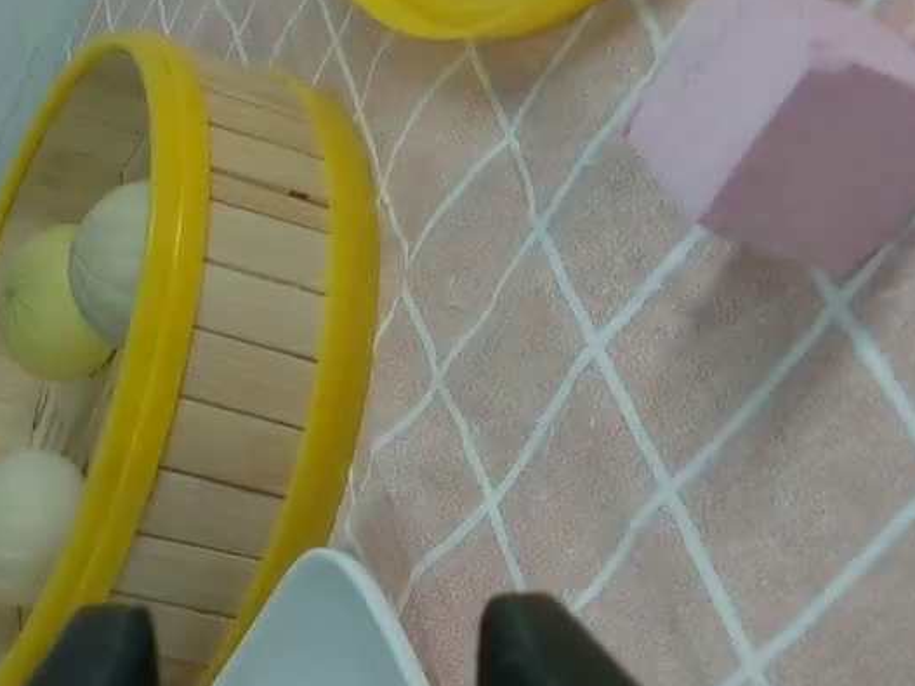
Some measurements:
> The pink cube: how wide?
0.048 m.
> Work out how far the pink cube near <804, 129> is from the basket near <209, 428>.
0.199 m.
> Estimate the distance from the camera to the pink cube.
0.245 m.
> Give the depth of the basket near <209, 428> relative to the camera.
0.409 m.
